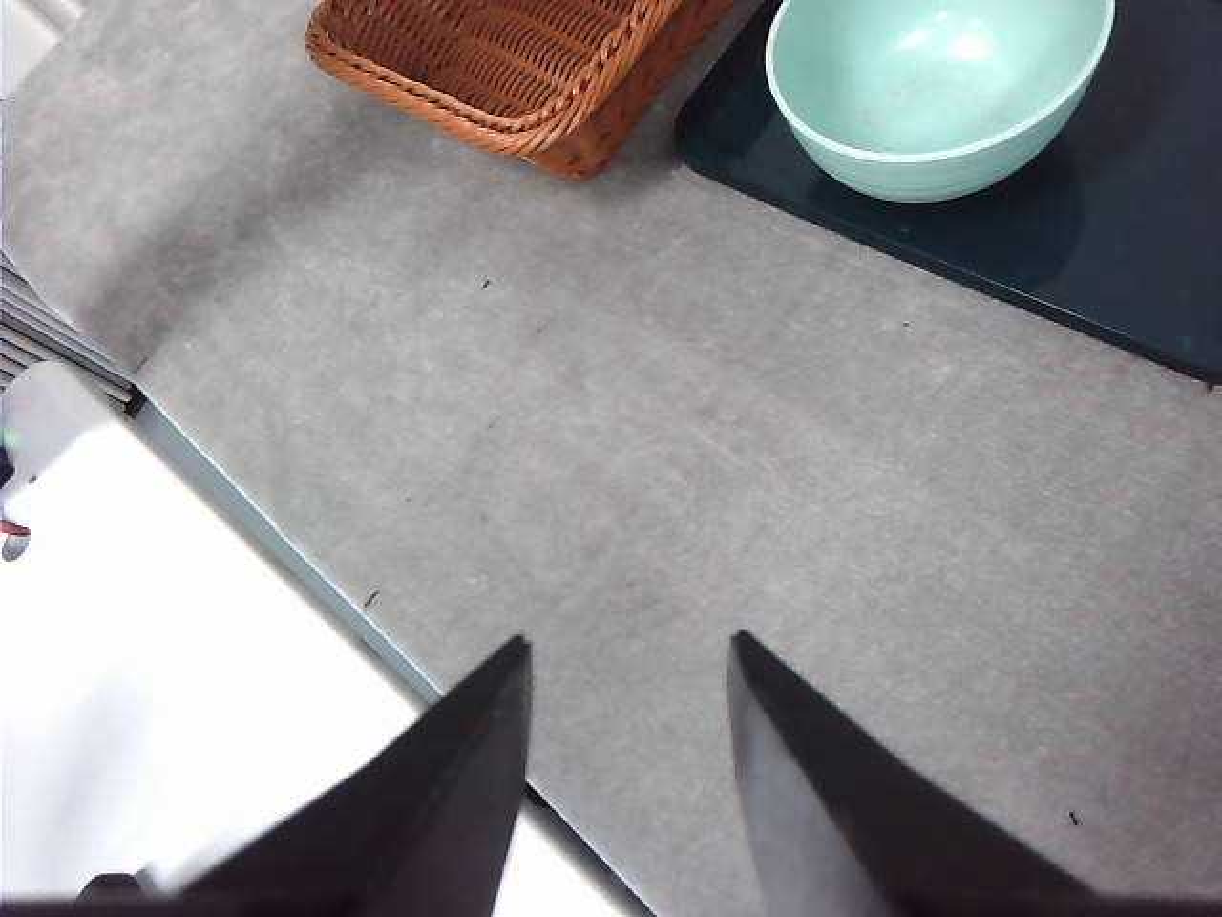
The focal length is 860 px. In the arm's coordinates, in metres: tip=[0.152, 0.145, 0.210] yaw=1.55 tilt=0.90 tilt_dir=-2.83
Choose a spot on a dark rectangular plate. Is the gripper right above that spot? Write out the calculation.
Dark rectangular plate: pixel (1100, 239)
Spot straight below the gripper: (841, 793)
Gap right in the picture ~ 0.115 m
Gap up in the picture ~ 0.189 m
Picture right, in the arm's axes = (cos(yaw), sin(yaw)) = (cos(1.55), sin(1.55)) = (0.021, 1.000)
Picture up, in the arm's axes = (-sin(yaw), cos(yaw)) = (-1.000, 0.021)
Move = gap right * picture right + gap up * picture up = 0.115 * (0.021, 1.000) + 0.189 * (-1.000, 0.021) = (-0.187, 0.119) m
Target = tip + move = (0.152, 0.145) + (-0.187, 0.119) = (-0.035, 0.264) m
Length of the move = sqrt((-0.187)**2 + 0.119**2) = 0.222 m
Lined up (within 0.02 m)? 0.222 >= 0.02, so no
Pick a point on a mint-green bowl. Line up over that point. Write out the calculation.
Mint-green bowl: pixel (919, 100)
Spot straight below the gripper: (841, 793)
Gap right in the picture ~ 0.063 m
Gap up in the picture ~ 0.277 m
Picture right, in the arm's axes = (cos(yaw), sin(yaw)) = (cos(1.55), sin(1.55)) = (0.021, 1.000)
Picture up, in the arm's axes = (-sin(yaw), cos(yaw)) = (-1.000, 0.021)
Move = gap right * picture right + gap up * picture up = 0.063 * (0.021, 1.000) + 0.277 * (-1.000, 0.021) = (-0.276, 0.069) m
Target = tip + move = (0.152, 0.145) + (-0.276, 0.069) = (-0.124, 0.214) m
Length of the move = sqrt((-0.276)**2 + 0.069**2) = 0.284 m
Lined up already (within 0.02 m)? 0.284 >= 0.02, so no
